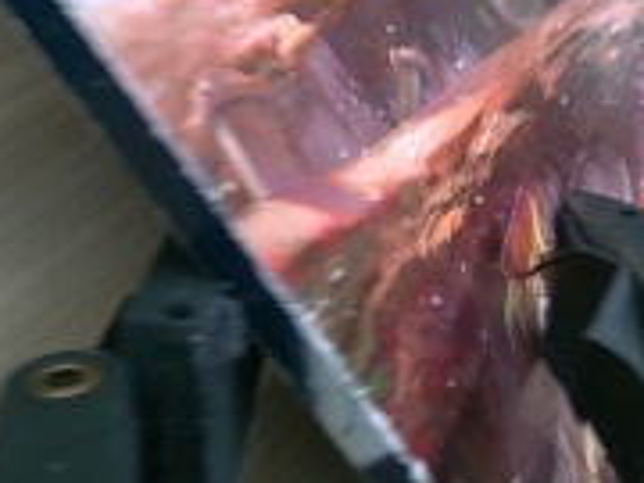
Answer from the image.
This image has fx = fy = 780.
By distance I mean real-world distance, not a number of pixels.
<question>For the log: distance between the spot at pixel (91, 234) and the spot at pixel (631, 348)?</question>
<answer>8.8 centimeters</answer>
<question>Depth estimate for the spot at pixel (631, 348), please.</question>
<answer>7.4 centimeters</answer>
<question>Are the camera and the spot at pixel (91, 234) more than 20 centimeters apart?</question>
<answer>No</answer>
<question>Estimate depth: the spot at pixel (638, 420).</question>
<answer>7.4 centimeters</answer>
